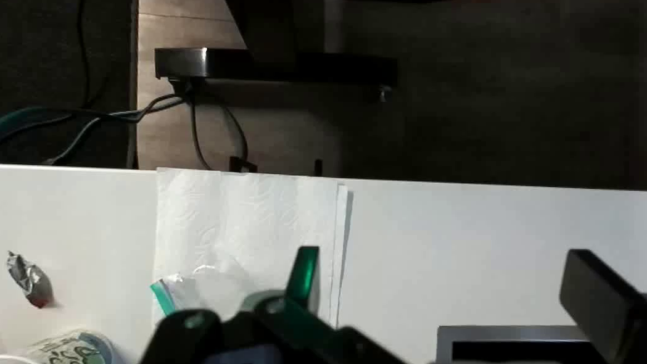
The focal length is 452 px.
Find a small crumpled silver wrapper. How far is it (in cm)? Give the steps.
Position in the image: (29, 279)
Opposite edges: (11, 252), (49, 304)
Size in pixels = √((49 - 11)² + (304 - 252)²) = 64 px
Physical size ≈ 6.2 cm
Distance = focal length · physical size / size in pixels = 452 · 6.2 / 64 = 43.8 cm
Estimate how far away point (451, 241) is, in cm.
47.9
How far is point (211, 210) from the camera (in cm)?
44.9
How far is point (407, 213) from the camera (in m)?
0.472
